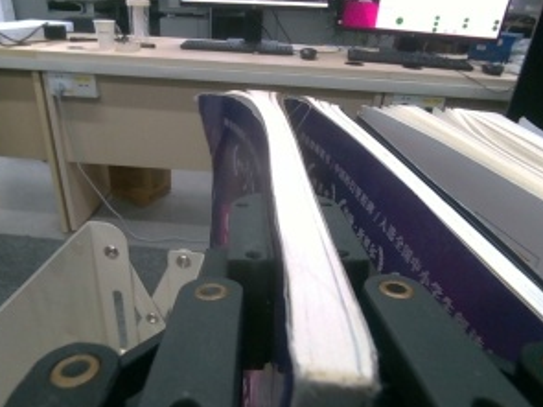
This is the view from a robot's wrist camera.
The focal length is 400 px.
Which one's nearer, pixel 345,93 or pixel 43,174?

pixel 345,93

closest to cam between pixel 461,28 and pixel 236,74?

pixel 236,74

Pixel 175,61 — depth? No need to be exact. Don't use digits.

one hundred thirty-one centimetres

